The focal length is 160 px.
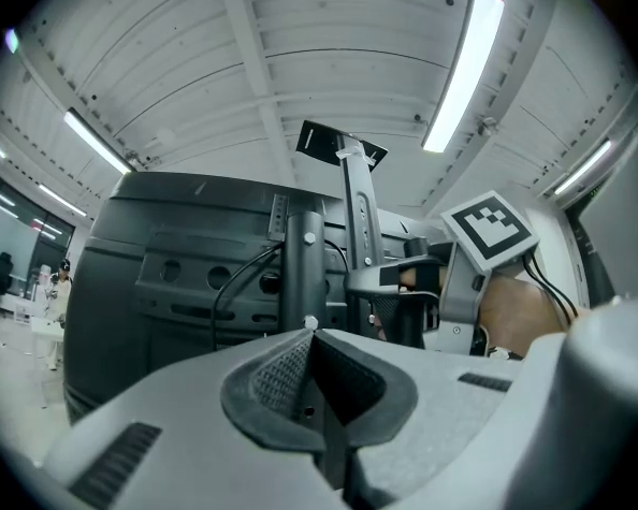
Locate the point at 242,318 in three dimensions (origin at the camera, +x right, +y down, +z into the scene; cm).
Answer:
(-9.2, 7.6, 17.6)

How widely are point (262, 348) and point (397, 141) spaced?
1974 mm

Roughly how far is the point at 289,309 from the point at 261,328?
0.175ft

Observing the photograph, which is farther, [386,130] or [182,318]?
[386,130]

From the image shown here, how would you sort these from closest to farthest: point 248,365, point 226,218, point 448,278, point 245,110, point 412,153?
point 248,365 → point 448,278 → point 226,218 → point 245,110 → point 412,153

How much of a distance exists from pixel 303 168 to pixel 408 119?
1.240m

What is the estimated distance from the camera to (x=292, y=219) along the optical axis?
0.198 m

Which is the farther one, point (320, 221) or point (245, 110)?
point (245, 110)

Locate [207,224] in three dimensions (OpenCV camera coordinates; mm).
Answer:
(-223, -61, 285)

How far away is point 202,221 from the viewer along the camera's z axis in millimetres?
284

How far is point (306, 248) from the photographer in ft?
0.598

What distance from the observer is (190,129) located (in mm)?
1088

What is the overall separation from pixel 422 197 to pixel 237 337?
2.829m

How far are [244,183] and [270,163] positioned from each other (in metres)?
1.608

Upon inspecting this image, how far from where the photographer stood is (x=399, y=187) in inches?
80.48

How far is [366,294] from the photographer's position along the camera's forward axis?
16.8 cm

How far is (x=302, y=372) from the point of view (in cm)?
9.3

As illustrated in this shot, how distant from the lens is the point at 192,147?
1.293 m

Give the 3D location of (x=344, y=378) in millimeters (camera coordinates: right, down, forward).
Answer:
(14, 69, 77)

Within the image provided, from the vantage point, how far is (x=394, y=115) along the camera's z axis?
1.122 m

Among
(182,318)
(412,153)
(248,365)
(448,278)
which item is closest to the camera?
(248,365)

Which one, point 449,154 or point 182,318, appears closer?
point 182,318

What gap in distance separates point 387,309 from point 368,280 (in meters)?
0.044
